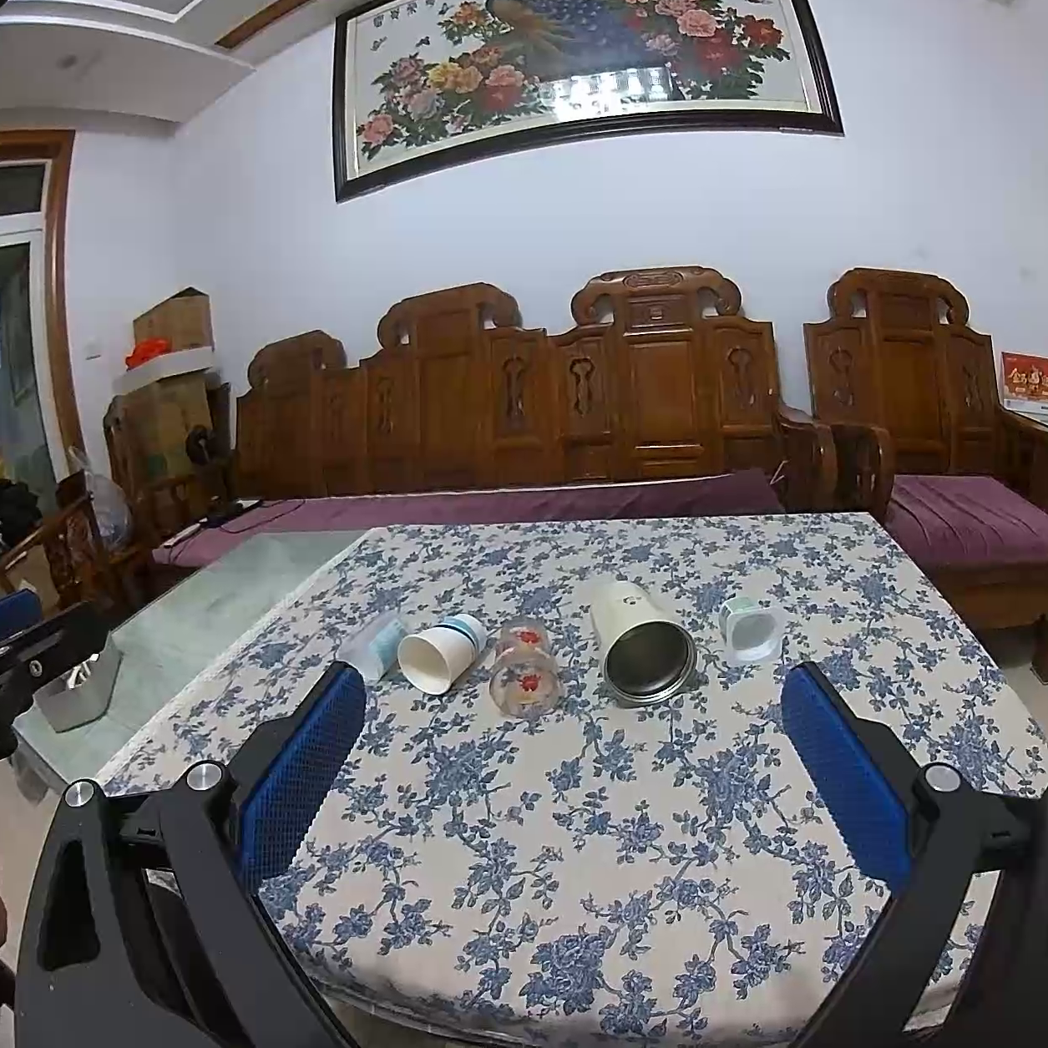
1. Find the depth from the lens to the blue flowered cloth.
It's 11.9 inches away.
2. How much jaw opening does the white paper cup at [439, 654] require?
I'd say 2.3 inches.
